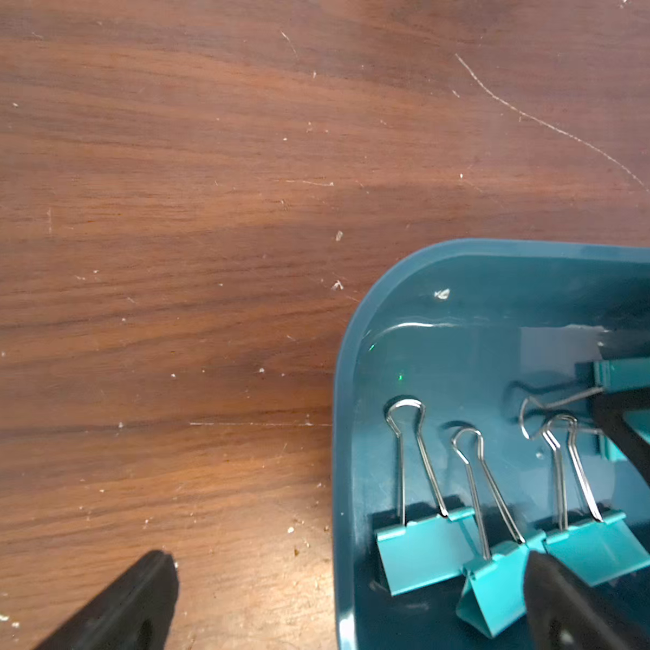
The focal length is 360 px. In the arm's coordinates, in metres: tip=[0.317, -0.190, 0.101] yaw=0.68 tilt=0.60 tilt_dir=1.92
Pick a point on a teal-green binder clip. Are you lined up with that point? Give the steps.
Teal-green binder clip: pixel (598, 547)
Where the gripper would land if lowered straight down: (306, 476)
Offset right in the image: about 0.149 m
Offset up in the image: about -0.037 m
Image right, in the arm's axes = (cos(yaw), sin(yaw)) = (cos(0.68), sin(0.68)) = (0.778, 0.629)
Image up, in the arm's axes = (-sin(yaw), cos(yaw)) = (-0.629, 0.778)
Move = offset right * image right + offset up * image up = 0.149 * (0.778, 0.629) + (-0.037) * (-0.629, 0.778) = (0.139, 0.065) m
Goal = tip + move = (0.317, -0.190) + (0.139, 0.065) = (0.456, -0.125) m
Distance to move = sqrt(0.139^2 + 0.065^2) = 0.153 m
Lined up (within 0.02 m)? 0.153 >= 0.02, so no
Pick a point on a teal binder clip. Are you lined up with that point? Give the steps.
Teal binder clip: pixel (425, 547)
Where the gripper would land if lowered straight down: (306, 476)
Offset right in the image: about 0.054 m
Offset up in the image: about -0.030 m
Image right, in the arm's axes = (cos(yaw), sin(yaw)) = (cos(0.68), sin(0.68)) = (0.778, 0.629)
Image up, in the arm's axes = (-sin(yaw), cos(yaw)) = (-0.629, 0.778)
Move = offset right * image right + offset up * image up = 0.054 * (0.778, 0.629) + (-0.030) * (-0.629, 0.778) = (0.061, 0.011) m
Goal = tip + move = (0.317, -0.190) + (0.061, 0.011) = (0.378, -0.179) m
Distance to move = sqrt(0.061^2 + 0.011^2) = 0.062 m
Lined up (within 0.02 m)? 0.062 >= 0.02, so no
